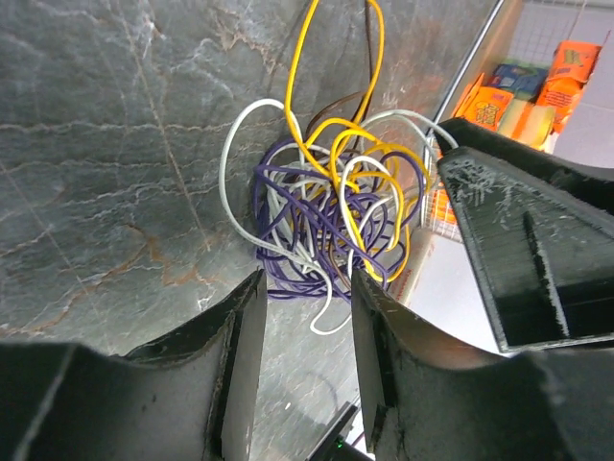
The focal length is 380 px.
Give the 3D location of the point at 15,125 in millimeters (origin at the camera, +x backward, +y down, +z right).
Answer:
(-77, -22, -61)

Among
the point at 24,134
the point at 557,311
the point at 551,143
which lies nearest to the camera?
the point at 24,134

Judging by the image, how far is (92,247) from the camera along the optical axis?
10.2 centimetres

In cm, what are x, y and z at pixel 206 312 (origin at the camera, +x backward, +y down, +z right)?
(-10.1, 2.2, -2.8)

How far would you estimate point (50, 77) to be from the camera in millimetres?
79

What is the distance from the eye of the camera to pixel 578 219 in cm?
13.0

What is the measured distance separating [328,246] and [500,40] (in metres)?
0.43

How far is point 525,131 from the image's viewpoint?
388 millimetres

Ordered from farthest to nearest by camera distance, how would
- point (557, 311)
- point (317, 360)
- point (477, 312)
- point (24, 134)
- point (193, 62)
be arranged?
point (477, 312) → point (317, 360) → point (557, 311) → point (193, 62) → point (24, 134)

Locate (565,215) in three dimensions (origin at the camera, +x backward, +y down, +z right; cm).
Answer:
(-13.0, -0.6, 8.8)

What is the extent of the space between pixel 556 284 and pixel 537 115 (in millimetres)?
331

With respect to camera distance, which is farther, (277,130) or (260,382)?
(260,382)

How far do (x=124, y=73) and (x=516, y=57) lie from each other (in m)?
0.66

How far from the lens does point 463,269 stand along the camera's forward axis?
1.697 ft

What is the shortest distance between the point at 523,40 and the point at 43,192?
2.330 ft

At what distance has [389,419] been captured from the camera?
7.8 cm

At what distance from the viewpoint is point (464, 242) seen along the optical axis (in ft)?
0.48

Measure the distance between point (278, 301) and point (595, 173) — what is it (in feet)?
0.56

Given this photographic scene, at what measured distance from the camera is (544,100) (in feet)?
1.41

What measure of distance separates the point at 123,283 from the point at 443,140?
0.14 m

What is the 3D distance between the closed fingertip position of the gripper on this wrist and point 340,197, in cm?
3.7

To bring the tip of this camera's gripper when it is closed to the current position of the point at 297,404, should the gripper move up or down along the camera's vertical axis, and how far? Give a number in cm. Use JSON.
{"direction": "down", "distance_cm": 13.5}

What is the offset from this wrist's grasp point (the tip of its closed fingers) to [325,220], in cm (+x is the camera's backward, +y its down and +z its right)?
(-0.7, -2.4, 0.8)

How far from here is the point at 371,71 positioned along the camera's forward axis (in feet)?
0.67

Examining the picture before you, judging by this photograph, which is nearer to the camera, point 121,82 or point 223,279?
point 121,82

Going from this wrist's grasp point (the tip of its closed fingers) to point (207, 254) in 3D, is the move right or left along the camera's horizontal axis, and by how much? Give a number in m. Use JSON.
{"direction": "left", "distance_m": 0.039}

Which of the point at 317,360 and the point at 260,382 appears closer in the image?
the point at 260,382
